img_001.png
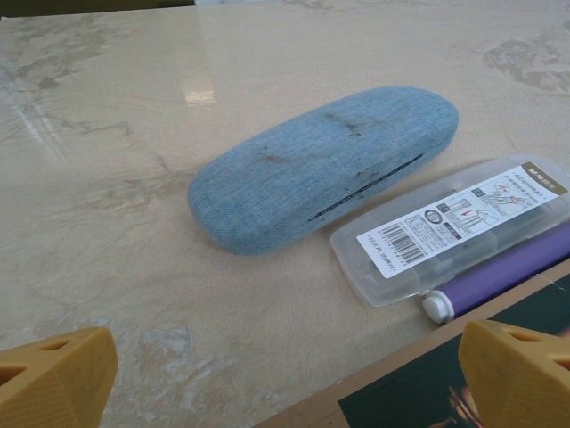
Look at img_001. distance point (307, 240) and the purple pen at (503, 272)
9.0 cm

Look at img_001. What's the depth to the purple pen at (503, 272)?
15.2 cm

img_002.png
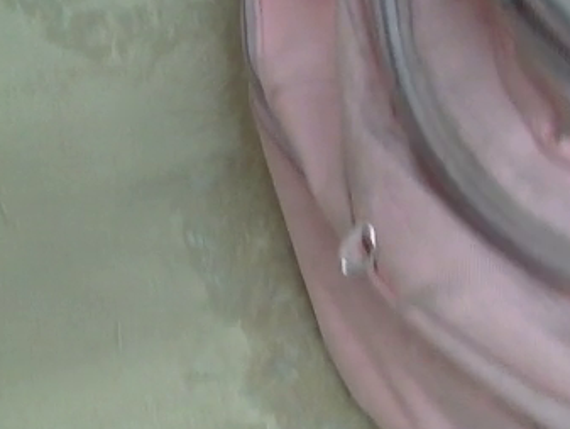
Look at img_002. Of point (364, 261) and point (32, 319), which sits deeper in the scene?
point (32, 319)

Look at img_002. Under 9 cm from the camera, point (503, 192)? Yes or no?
no

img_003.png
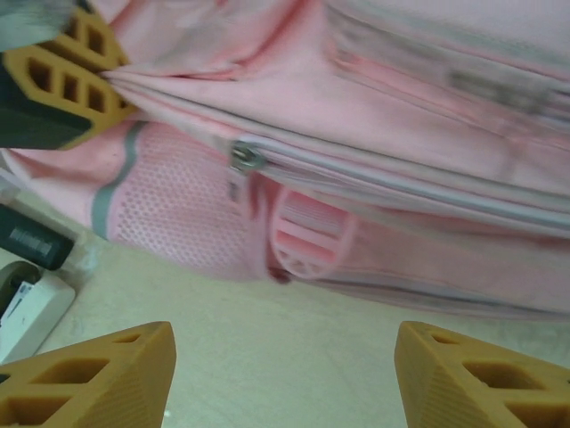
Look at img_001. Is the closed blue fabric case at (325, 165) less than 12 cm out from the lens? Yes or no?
no

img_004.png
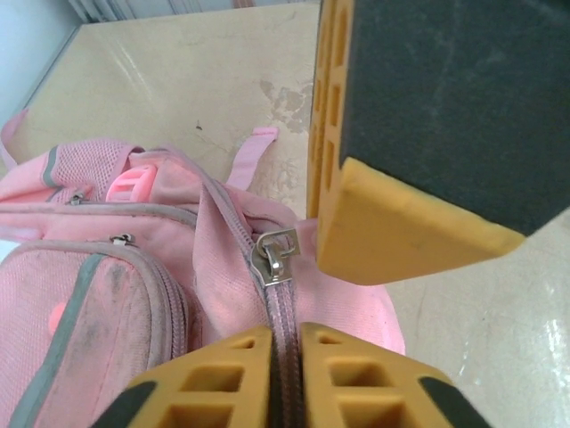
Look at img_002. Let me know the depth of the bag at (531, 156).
17.5 cm

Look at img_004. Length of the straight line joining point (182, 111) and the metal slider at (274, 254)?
33.6 cm

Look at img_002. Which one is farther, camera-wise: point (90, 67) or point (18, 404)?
point (90, 67)

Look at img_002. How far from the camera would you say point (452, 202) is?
18.0 cm

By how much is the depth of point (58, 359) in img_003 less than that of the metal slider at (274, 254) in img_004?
3.0 cm

